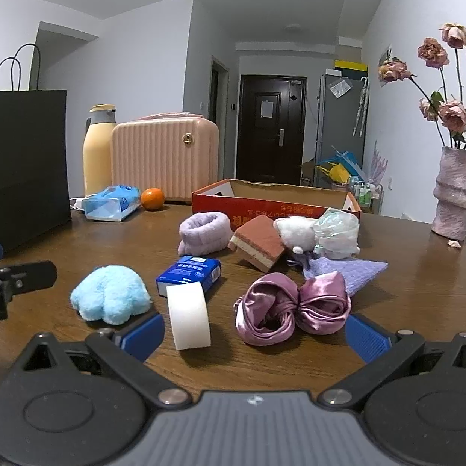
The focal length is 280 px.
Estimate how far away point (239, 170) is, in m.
5.01
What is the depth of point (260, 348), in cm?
25.2
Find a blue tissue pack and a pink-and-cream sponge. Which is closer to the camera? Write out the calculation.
Blue tissue pack: pixel (190, 274), depth ~ 32.3 cm
Pink-and-cream sponge: pixel (259, 242), depth ~ 39.2 cm
Compare the depths: 32.3 < 39.2
Closer: blue tissue pack
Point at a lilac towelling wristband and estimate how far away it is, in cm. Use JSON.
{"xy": [203, 233], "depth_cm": 41.4}
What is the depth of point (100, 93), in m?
2.68
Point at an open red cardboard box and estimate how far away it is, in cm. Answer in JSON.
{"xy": [274, 207], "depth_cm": 51.2}
